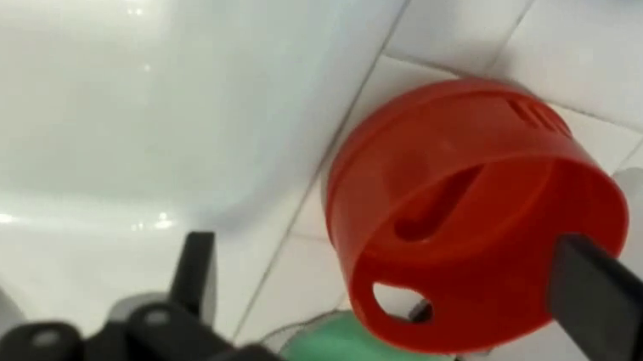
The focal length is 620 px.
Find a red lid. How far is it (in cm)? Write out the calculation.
Pixel: (426, 216)
Edge pixels: (373, 113), (546, 322)
Span in pixels = sqrt((546 - 373)**2 + (322 - 113)**2) = 271 px
Actual span ~ 13.5 cm
Depth = focal length * actual span / span in pixels = 620 * 13.5 / 271 = 30.9 cm
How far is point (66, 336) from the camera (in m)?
0.108
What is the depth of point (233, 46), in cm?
36.3
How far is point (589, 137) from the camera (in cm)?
32.0
